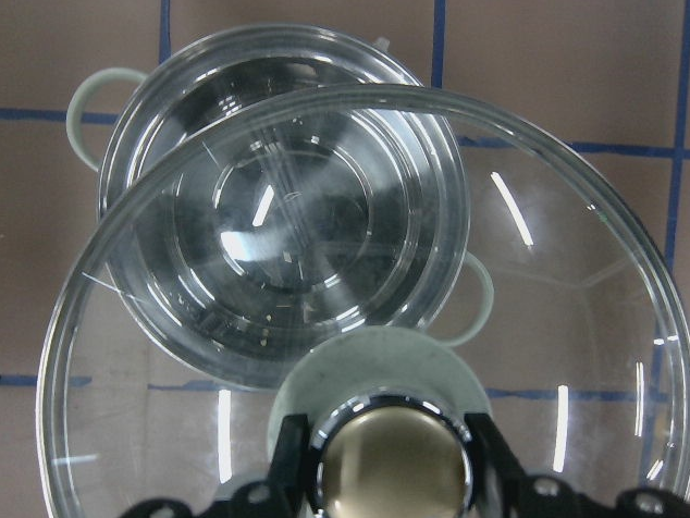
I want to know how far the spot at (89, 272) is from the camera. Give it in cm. approx. 18.7 cm
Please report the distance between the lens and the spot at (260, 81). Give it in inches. approx. 13.5 in
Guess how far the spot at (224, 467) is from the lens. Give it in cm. approx. 46.9 cm
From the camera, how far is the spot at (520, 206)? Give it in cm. approx. 47.3 cm
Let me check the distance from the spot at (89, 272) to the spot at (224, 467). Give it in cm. approx. 33.9 cm
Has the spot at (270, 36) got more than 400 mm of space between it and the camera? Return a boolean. false
